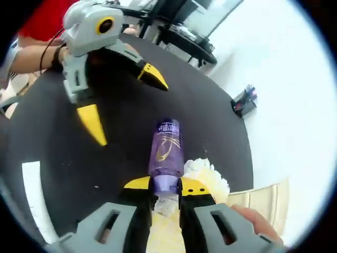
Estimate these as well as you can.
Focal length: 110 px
how far between the surface at (243, 184) and the purple bottle @ (166, 149)
Roughly is fine. Reply in plain English.
Approximately 292 millimetres.
how far between the surface at (114, 85) and the surface at (109, 122)
Roughly is fine. Reply in plain English.
Approximately 80 millimetres.
how far between the surface at (143, 153) and the surface at (248, 175)
Roughly is fine. Reply in plain English.
Approximately 349 millimetres.
how far between the surface at (102, 42) and the surface at (105, 127)
Roughly is fine. Reply in plain English.
Approximately 126 millimetres.
Does the surface at (109, 122) appear closer to the camera than the purple bottle @ (166, 149) in this picture? (yes/no)
No
distance camera the surface at (243, 184)
Roughly is fine. Reply in plain English.
Maybe 237 millimetres.
closer one? the surface at (114, 85) / the surface at (143, 153)
Reply in plain English.
The surface at (143, 153), by the look of it.
